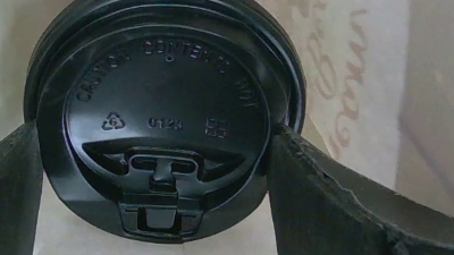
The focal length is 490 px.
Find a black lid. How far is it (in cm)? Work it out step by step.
Pixel: (165, 83)
Opposite edges: (25, 109), (303, 109)
Span in the image = 303 - 25 = 278 px
Actual span ≈ 8.2 cm
Depth = focal length * actual span / span in the image = 490 * 8.2 / 278 = 14.5 cm
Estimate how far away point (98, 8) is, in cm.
13.4
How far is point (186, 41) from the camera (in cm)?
13.3
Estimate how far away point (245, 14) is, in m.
0.13
